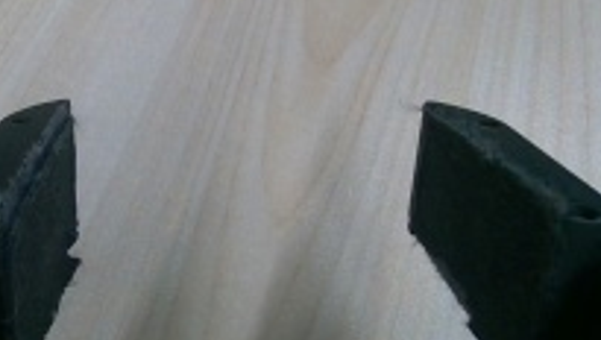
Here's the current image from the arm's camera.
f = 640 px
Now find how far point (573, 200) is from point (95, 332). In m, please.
0.090 meters

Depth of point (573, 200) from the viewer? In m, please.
0.077 meters

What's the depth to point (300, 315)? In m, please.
0.132 meters

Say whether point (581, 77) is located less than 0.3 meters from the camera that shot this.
Yes

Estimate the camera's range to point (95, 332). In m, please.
0.125 meters

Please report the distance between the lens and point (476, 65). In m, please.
0.168 meters

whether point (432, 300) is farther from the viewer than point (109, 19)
No

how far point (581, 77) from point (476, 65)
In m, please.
0.026 meters

